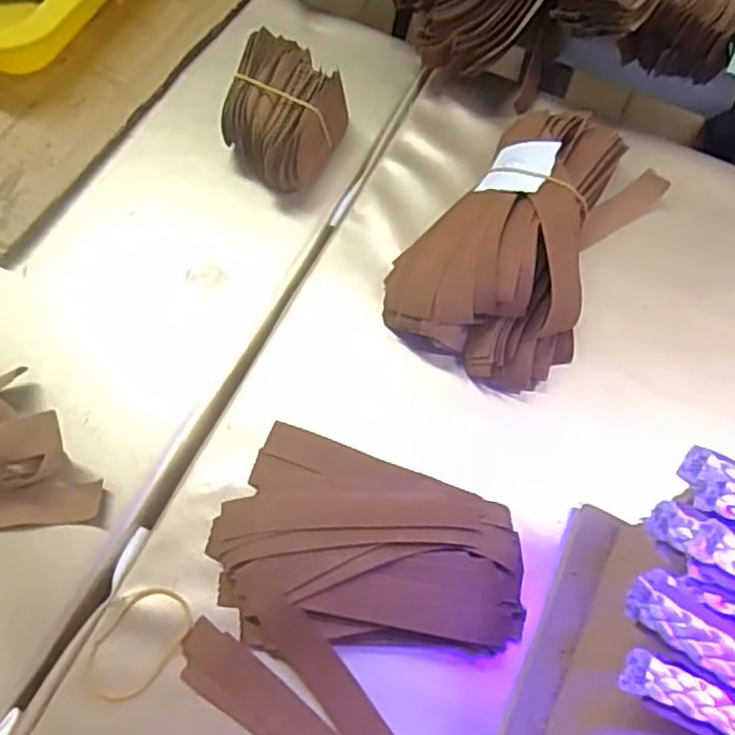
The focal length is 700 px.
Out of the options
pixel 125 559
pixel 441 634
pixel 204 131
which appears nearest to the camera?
pixel 441 634

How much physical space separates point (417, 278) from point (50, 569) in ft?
0.755

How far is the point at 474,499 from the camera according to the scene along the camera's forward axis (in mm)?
342

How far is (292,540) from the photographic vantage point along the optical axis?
0.321 metres

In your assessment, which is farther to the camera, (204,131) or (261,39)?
(204,131)

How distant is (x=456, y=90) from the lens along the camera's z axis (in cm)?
44.8

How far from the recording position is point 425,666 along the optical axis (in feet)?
1.037

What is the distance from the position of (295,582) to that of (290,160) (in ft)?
0.742

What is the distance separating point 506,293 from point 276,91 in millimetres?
176

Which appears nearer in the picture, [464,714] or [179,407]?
[464,714]

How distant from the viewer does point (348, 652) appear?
1.015ft

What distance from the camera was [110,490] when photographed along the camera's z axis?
1.142 feet

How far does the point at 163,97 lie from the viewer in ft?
1.454

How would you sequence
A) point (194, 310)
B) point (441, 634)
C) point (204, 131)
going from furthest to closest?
point (204, 131), point (194, 310), point (441, 634)

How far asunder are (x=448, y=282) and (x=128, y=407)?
7.04 inches

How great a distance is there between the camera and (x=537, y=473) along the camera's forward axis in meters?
0.355

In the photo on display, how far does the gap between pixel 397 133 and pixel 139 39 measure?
182mm

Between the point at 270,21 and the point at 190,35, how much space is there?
0.054 m

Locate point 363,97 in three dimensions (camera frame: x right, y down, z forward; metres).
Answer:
(-0.002, -0.177, 0.458)

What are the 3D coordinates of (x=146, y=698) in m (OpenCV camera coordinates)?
(-0.098, 0.146, 0.308)

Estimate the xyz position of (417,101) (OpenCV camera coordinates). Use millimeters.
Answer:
(32, -170, 446)

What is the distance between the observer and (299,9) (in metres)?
0.475

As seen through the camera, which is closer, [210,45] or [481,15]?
[481,15]
